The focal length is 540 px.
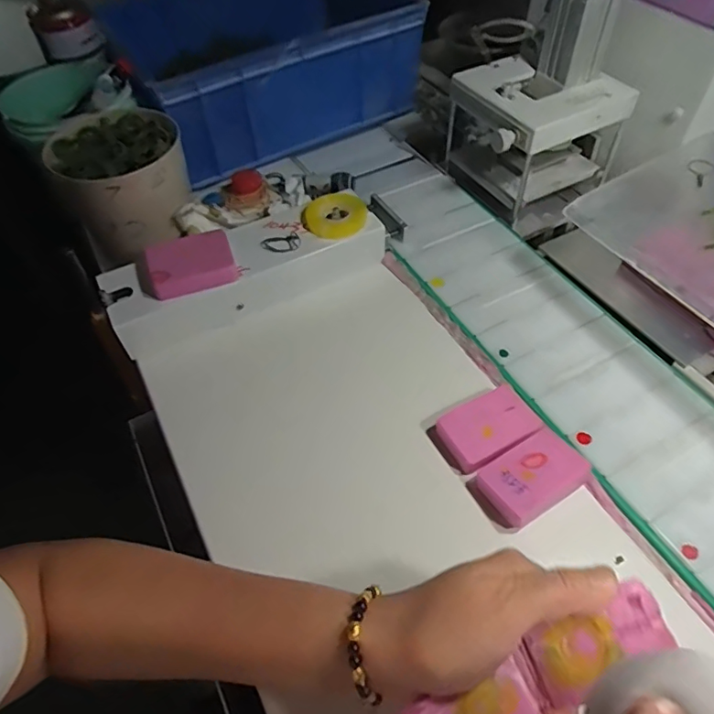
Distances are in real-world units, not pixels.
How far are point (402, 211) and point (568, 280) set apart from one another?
18.3 centimetres

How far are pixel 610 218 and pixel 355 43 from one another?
0.365m

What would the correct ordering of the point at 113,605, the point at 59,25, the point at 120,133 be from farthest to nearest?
the point at 59,25 > the point at 120,133 > the point at 113,605

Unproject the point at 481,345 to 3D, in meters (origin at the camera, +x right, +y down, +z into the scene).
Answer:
(0.107, -0.010, 0.461)

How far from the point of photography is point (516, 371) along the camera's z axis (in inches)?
17.41

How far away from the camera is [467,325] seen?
0.476 meters

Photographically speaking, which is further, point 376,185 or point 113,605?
point 376,185

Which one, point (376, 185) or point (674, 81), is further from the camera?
point (376, 185)

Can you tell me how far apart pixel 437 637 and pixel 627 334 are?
13.00 inches

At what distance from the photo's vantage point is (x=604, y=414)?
41.4 centimetres

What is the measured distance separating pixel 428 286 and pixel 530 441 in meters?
0.184

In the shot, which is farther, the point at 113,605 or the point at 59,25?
the point at 59,25

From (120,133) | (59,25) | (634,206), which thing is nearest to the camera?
(634,206)

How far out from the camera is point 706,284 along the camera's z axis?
37.4cm

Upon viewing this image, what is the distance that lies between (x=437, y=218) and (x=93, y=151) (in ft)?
1.084

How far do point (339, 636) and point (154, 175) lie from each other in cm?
38.6

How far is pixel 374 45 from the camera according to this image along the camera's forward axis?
0.622 metres

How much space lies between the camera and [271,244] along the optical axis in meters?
0.491

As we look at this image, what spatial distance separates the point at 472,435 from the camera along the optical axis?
39.2 cm

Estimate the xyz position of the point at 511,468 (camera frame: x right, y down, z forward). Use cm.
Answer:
(10.7, 7.7, 37.5)

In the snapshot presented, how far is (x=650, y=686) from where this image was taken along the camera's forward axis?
0.564ft

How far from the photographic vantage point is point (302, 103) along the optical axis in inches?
24.92

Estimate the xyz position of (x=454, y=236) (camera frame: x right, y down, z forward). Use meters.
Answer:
(0.099, -0.122, 0.548)
